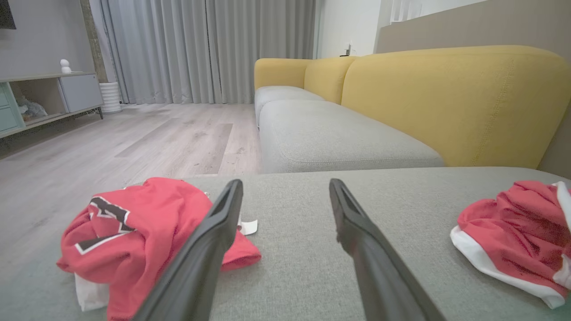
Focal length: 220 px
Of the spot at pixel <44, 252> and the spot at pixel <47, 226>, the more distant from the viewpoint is the spot at pixel <47, 226>.
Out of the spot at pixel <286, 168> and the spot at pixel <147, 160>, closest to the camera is the spot at pixel <286, 168>.
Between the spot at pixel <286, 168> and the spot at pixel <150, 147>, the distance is 1408 mm.
